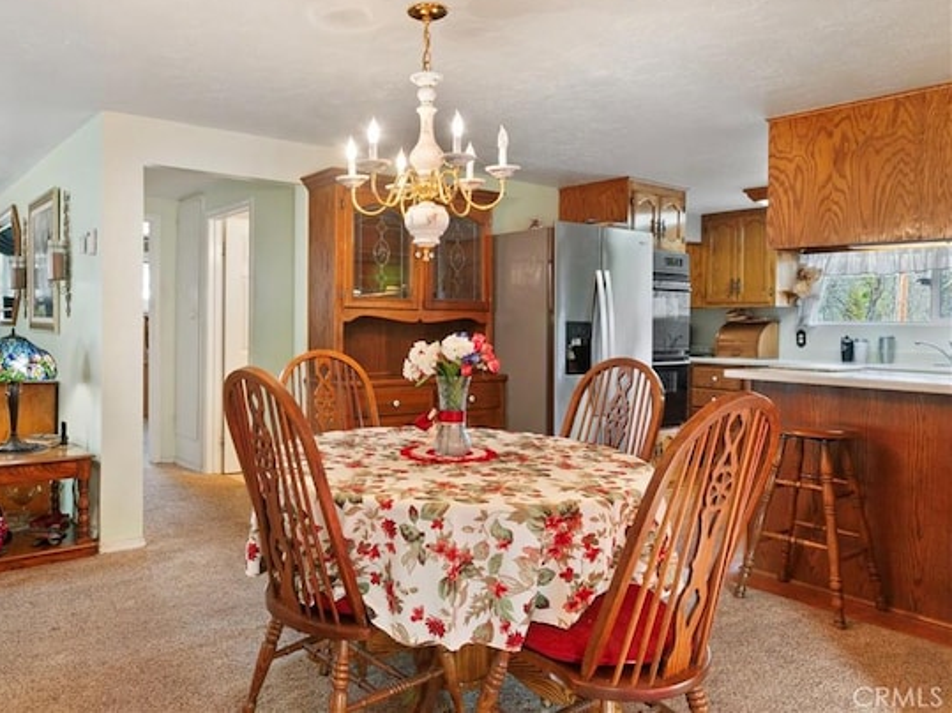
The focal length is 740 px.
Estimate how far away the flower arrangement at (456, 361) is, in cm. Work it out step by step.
Edge pixels: (401, 372), (498, 358)
Real size: about 27.2 cm
Size in pixels = sqrt((498 - 401)^2 + (372 - 358)^2) = 98 px
Distance from the camera = focal length * real size / size in pixels = 740 * 27.2 / 98 = 205.4 cm
